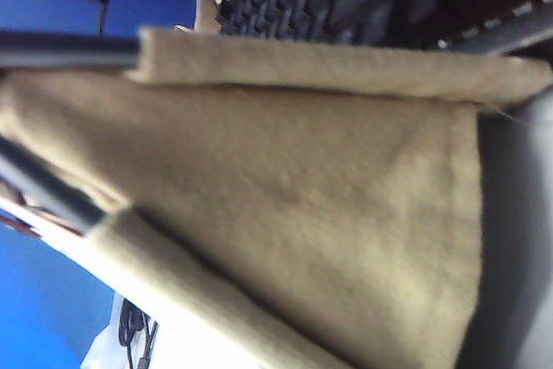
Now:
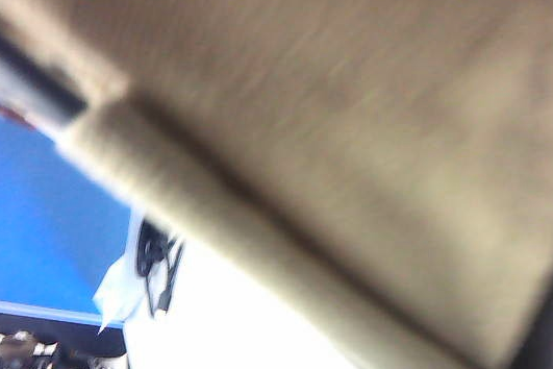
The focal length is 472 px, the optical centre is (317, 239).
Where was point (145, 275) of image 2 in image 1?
[127, 344]
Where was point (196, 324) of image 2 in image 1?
out of view
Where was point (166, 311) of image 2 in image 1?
out of view
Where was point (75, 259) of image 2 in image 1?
[64, 332]
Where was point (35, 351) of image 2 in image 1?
out of view
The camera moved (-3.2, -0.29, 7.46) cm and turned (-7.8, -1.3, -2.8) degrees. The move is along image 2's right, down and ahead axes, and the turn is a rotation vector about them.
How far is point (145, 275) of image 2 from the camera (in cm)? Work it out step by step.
Same point in image 1: (127, 344)
Lens distortion: small
Without the rotation = (127, 344) rotated by (7.8, 1.3, 2.8) degrees = (140, 269)
Disparity in y = 269 - 275 = -6 px, too small to triangulate
Estimated depth ≈ 49.8 cm
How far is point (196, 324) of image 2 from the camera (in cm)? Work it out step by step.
Same point in image 1: out of view, so can't triangulate
Estimated depth ≈ 35.2 cm
